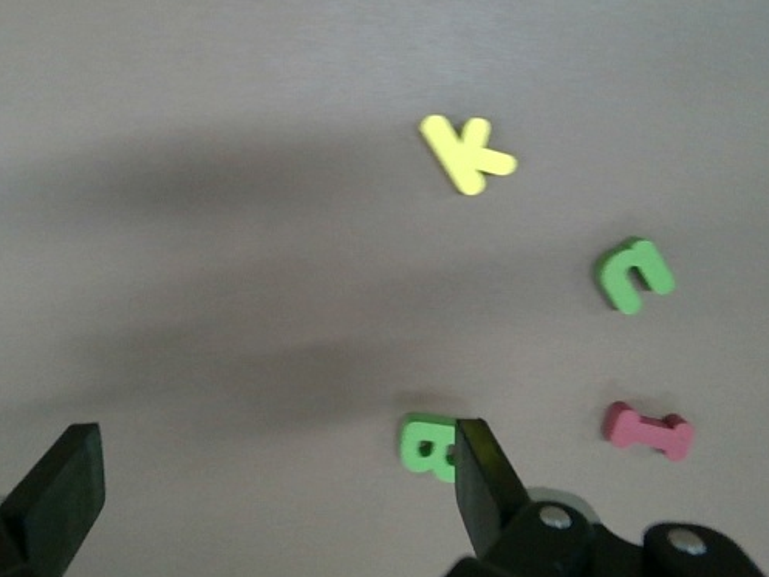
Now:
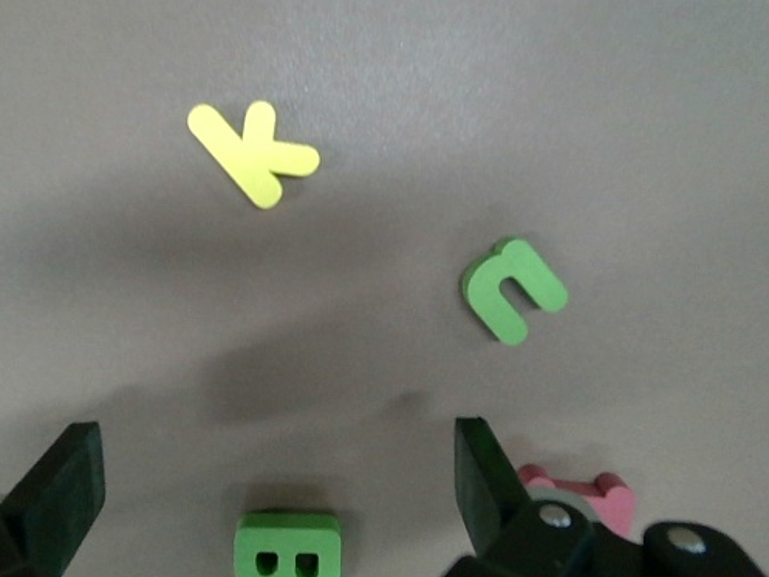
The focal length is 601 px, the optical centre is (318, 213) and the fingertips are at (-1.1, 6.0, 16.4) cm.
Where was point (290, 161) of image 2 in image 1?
[493, 164]
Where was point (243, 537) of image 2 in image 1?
[412, 428]
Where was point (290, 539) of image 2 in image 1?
[443, 432]
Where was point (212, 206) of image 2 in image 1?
[425, 188]
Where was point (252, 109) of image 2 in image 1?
[473, 122]
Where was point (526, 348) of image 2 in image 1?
[637, 317]
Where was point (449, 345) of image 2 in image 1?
[580, 309]
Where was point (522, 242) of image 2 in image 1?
[647, 241]
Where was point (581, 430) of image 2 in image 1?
[662, 380]
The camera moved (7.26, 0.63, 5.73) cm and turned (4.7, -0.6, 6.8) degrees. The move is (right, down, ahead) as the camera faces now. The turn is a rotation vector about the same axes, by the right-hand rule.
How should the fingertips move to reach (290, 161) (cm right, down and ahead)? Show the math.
Match in image 1: (493, 164)
Lens distortion: small
Corrected for the turn = (493, 164) rotated by (-4.7, 0.6, -6.8) degrees = (495, 193)
Disparity in x = 495 - 290 = 205 px
Pixels from centre = 495 - 318 = 177 px
Depth = (focal length * move right - pixels from centre * move ahead) / disparity = (601 * 7.26 - 177 * 5.73) / 205 = (4363.26 - 1014.21) / 205 = 3349.05 / 205 = 16.3 cm
Right of the camera = (x - centre x) * depth / focal length = (290 - 318) * 16.3 / 601 = -0.8 cm
Down from the camera = (y - centre y) * depth / focal length = (161 - 213) * 16.3 / 601 = -1.4 cm
From the fingertips = (right, down, depth) - fingertips = (-0.8, -1.4, 16.3) - (-1.1, 6.0, 16.4) = (0.3, -7.4, -0.1) cm
If I closed now, would that point be between the fingertips? no
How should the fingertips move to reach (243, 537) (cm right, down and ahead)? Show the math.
Match in image 1: (412, 428)
Lens distortion: small
Corrected for the turn = (412, 428) rotated by (-4.7, 0.6, -6.8) degrees = (450, 472)
Disparity in x = 450 - 243 = 207 px
Pixels from centre = 450 - 318 = 132 px
Depth = (focal length * move right - pixels from centre * move ahead) / disparity = (601 * 7.26 - 132 * 5.73) / 207 = (4363.26 - 756.36) / 207 = 3606.9 / 207 = 17.4 cm
Right of the camera = (x - centre x) * depth / focal length = (243 - 318) * 17.4 / 601 = -2.2 cm
Down from the camera = (y - centre y) * depth / focal length = (537 - 213) * 17.4 / 601 = 9.4 cm
From the fingertips = (right, down, depth) - fingertips = (-2.2, 9.4, 17.4) - (-1.1, 6.0, 16.4) = (-1.1, 3.4, 1.0) cm
If I closed now, would that point be between the fingertips? no
